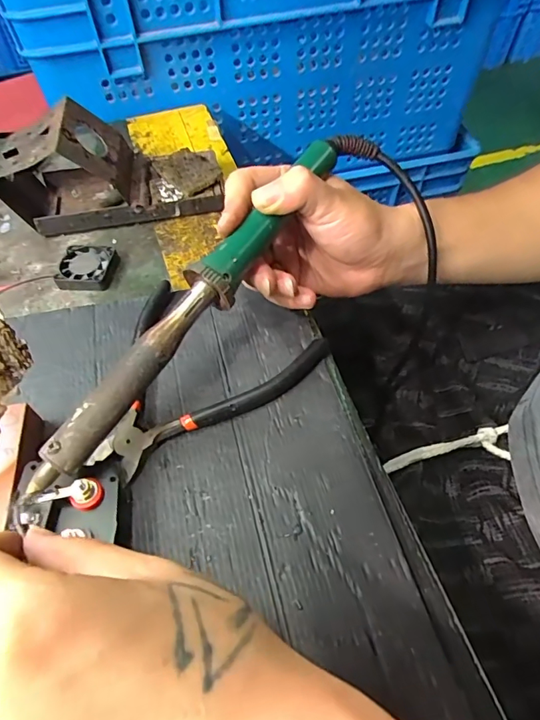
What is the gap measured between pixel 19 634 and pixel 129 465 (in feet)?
0.498

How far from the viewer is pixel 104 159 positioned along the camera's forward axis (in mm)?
358

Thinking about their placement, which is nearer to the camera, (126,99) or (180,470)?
(180,470)

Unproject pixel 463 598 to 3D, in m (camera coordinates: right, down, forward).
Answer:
(0.137, 0.170, 0.326)

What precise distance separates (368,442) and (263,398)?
68 mm

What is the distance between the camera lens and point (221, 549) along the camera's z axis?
0.768 feet

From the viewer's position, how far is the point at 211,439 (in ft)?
0.894

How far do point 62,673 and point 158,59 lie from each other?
1.818 ft

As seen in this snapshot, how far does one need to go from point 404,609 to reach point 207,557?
9.8 centimetres

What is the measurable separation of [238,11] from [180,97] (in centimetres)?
10.9

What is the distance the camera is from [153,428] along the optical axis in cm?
26.7

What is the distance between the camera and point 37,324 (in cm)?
32.7

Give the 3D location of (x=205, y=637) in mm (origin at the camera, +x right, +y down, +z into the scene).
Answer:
(-18, 76, 125)

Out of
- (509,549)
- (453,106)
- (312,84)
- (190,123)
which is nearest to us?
(509,549)

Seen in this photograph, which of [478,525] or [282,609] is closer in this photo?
[282,609]

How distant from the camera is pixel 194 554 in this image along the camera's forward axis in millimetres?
233

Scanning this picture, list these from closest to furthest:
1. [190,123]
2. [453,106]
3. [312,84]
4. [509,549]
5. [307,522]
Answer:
[307,522]
[509,549]
[190,123]
[312,84]
[453,106]

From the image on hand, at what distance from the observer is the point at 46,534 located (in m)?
0.175

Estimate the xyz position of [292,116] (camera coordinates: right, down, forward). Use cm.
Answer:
(2.8, -30.8, 57.9)

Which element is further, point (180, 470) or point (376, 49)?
point (376, 49)

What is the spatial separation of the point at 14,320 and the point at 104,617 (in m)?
0.270

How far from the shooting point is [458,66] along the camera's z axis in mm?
579

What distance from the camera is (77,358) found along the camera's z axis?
309mm
